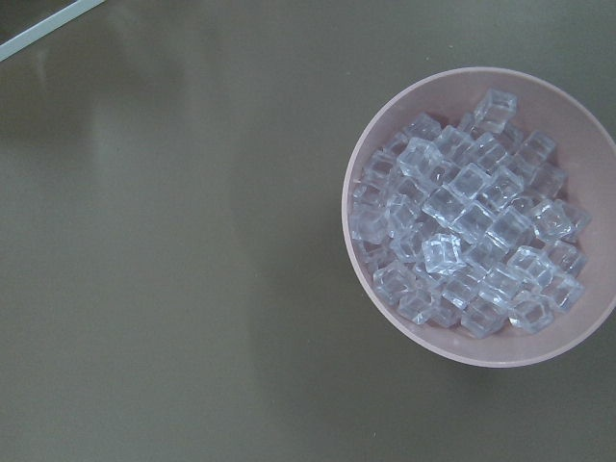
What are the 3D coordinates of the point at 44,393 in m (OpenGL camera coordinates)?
(-0.209, -0.126, -0.352)

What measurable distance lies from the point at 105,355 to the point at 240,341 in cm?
10.8

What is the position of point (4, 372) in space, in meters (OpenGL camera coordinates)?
(-0.241, -0.111, -0.353)

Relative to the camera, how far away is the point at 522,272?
32.1 centimetres

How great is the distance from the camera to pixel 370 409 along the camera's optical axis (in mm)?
362

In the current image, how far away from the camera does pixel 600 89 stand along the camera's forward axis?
1.355ft

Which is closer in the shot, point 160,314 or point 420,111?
point 420,111

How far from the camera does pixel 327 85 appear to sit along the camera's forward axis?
1.312 ft

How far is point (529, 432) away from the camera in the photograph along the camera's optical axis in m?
0.365

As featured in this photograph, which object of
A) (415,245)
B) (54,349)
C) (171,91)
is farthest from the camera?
(171,91)

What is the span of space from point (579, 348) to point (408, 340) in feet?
0.480

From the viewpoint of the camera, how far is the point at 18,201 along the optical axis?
1.224 feet

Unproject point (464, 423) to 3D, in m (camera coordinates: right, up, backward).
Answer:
(0.127, -0.154, -0.364)

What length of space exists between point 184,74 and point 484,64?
0.272 metres

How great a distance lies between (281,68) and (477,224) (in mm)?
217

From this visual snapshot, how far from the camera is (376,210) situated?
0.324 m

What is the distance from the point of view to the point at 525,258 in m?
0.323

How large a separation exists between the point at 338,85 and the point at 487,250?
19.3 cm

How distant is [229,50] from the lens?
0.400 m

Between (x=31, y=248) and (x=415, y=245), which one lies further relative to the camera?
(x=31, y=248)

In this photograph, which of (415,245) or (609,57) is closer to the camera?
(415,245)

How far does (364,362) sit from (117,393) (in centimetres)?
19.9

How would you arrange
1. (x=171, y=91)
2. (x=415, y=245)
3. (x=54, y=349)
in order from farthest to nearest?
(x=171, y=91) > (x=54, y=349) > (x=415, y=245)
